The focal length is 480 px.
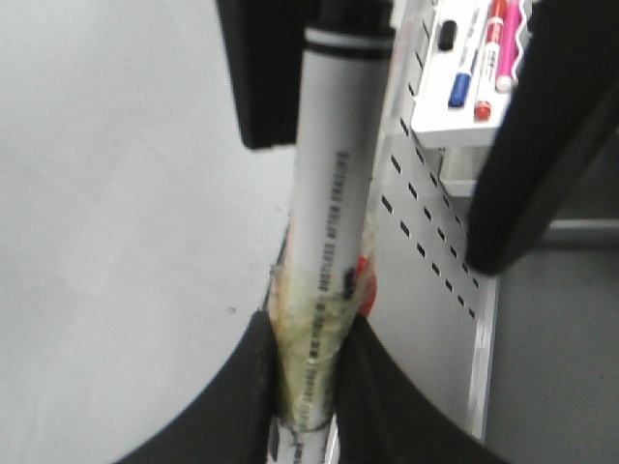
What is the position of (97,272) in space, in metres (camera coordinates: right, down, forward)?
(-0.074, 0.021, 0.167)

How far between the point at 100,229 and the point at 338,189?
4.66 inches

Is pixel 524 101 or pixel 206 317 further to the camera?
pixel 206 317

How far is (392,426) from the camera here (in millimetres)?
71

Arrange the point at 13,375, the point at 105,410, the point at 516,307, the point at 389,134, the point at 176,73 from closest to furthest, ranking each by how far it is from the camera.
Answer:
the point at 13,375
the point at 105,410
the point at 176,73
the point at 389,134
the point at 516,307

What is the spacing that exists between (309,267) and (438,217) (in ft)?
1.449

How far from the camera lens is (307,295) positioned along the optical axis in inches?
3.52

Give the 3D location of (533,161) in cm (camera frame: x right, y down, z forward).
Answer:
(3.1, -0.7, 6.6)

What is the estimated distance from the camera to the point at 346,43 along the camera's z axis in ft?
0.229

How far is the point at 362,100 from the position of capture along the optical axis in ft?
0.242

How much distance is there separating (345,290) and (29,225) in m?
0.112

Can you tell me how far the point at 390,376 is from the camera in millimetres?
85

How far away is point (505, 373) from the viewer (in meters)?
0.963

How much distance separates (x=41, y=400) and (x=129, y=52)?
0.404 feet

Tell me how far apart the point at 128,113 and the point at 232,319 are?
0.331 feet

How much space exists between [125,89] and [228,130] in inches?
2.08

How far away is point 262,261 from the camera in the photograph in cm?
23.6

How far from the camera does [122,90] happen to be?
0.577 feet

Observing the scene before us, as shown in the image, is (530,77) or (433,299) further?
(433,299)

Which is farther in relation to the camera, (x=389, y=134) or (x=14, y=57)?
(x=389, y=134)

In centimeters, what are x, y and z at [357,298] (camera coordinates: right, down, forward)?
(0.9, 1.7, 9.6)

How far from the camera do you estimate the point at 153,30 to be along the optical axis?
0.187 meters

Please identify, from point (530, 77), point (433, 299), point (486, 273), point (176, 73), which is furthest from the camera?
point (433, 299)
